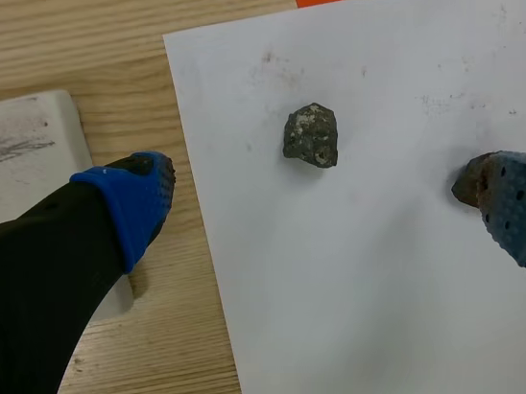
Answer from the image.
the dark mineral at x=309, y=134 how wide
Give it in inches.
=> 0.9
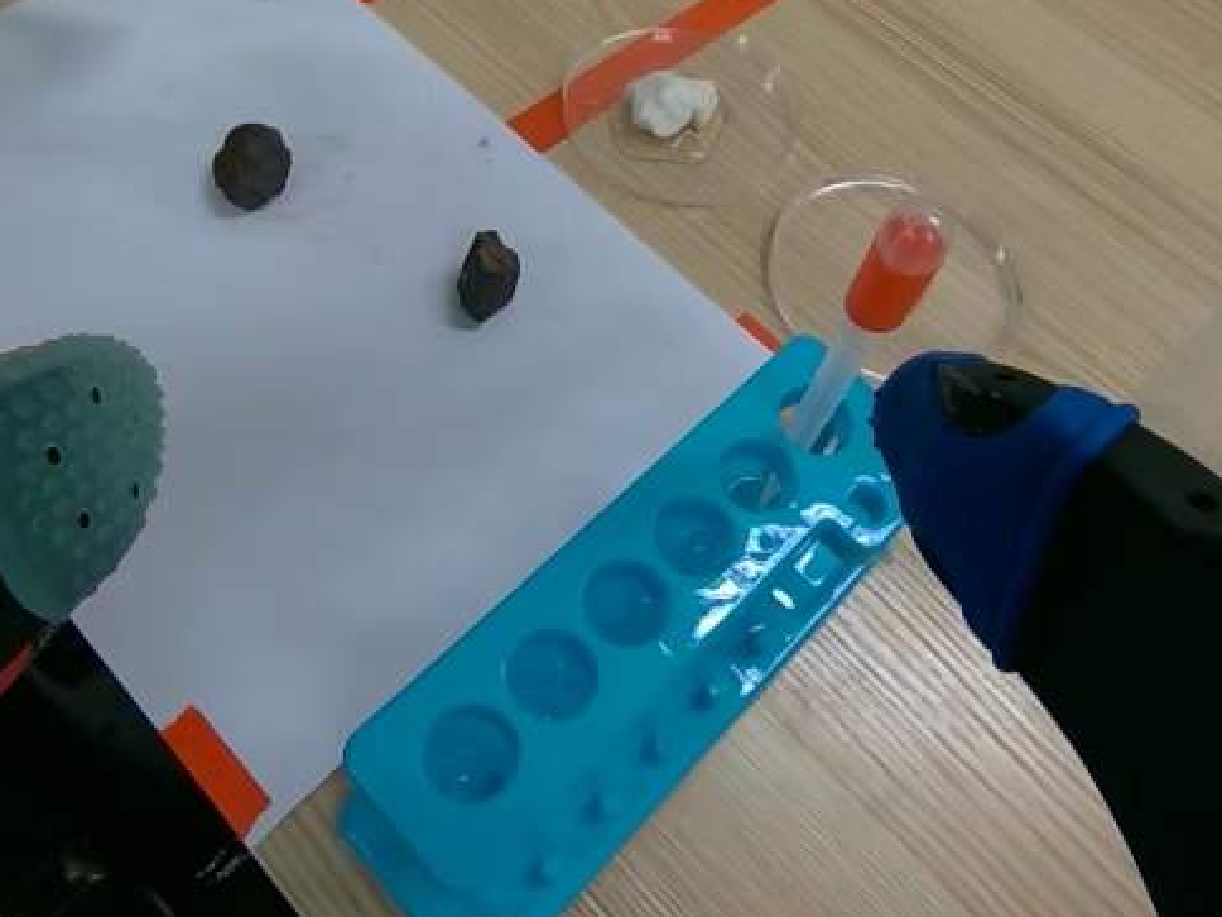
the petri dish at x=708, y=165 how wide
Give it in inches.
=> 3.6
